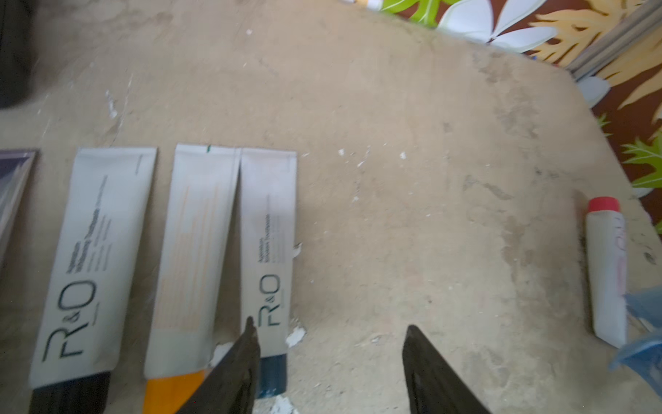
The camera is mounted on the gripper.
farther of the spot at pixel column 524, row 179 and the spot at pixel column 279, row 147	the spot at pixel column 524, row 179
Euclidean distance the spot at pixel column 279, row 147 to the spot at pixel column 506, row 278	25.8cm
sensor-to-spot at pixel column 181, row 304 distance	14.7cm
range to the spot at pixel column 328, row 175	23.3cm
distance between the spot at pixel column 524, row 179 and the spot at pixel column 429, row 167	14.6cm
camera-to-spot at pixel column 530, row 131 distance	35.2cm
